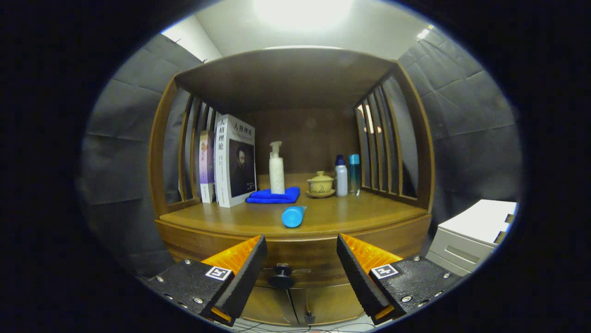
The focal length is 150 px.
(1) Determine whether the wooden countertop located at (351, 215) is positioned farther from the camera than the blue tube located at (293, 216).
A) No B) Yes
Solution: B
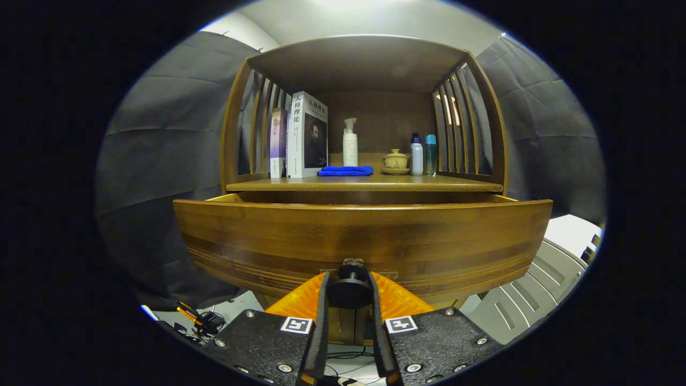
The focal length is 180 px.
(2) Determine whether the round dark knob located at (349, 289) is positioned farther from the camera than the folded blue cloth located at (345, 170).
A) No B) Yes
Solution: A
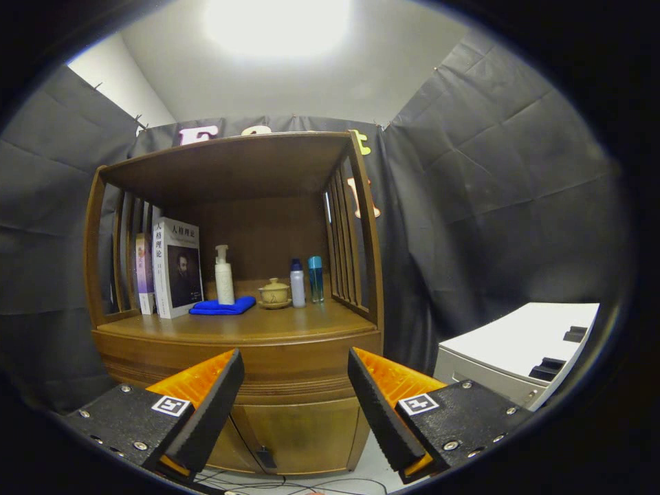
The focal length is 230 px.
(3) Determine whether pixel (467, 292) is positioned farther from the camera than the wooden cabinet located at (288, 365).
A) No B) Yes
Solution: B
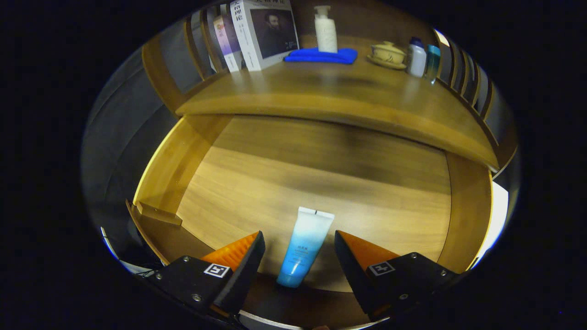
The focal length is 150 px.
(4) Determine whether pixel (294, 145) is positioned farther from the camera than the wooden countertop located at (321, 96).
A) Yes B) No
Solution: A
